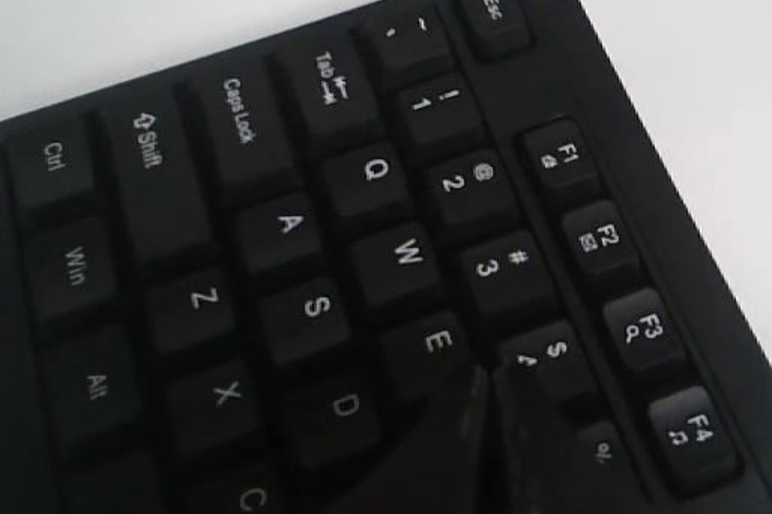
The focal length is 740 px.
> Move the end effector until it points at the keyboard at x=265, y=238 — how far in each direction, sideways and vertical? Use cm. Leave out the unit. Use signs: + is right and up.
(-4.3, 2.5)
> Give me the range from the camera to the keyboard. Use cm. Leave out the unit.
14.6
